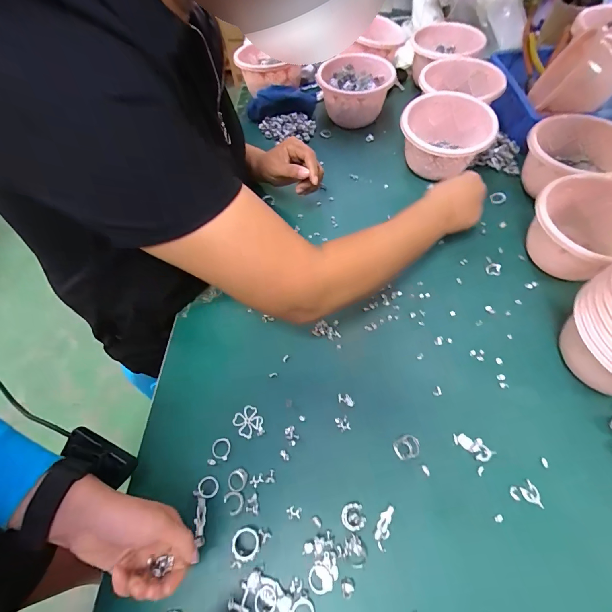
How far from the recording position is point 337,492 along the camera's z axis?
0.351 meters

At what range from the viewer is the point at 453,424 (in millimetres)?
383

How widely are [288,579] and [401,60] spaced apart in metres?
0.923

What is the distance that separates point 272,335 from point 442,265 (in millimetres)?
280

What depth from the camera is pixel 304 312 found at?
352 mm

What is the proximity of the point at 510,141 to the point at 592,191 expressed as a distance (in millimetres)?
179

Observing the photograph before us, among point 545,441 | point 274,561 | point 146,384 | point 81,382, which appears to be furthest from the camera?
point 81,382

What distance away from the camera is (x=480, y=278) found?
0.482 m

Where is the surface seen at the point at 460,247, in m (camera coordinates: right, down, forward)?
(0.243, -0.093, 0.506)

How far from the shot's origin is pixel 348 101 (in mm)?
607

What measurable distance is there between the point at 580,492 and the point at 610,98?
61.5 centimetres

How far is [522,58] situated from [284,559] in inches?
36.31

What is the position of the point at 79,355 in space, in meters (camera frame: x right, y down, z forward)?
(-0.916, 0.201, 1.303)

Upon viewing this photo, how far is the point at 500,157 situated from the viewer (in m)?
0.584

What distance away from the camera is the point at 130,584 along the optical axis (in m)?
0.264

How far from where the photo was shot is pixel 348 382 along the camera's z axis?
417 mm

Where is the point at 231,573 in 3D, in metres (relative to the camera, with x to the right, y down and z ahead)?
(-0.075, 0.267, 0.321)

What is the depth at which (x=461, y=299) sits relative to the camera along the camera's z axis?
0.466 metres

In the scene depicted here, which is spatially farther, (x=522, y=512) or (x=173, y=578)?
(x=522, y=512)

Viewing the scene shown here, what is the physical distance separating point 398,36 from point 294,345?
27.39 inches

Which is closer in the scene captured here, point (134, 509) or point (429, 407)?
point (134, 509)

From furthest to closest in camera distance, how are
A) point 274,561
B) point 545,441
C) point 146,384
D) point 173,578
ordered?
point 146,384 > point 545,441 > point 274,561 > point 173,578

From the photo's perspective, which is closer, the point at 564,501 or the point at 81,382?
the point at 564,501
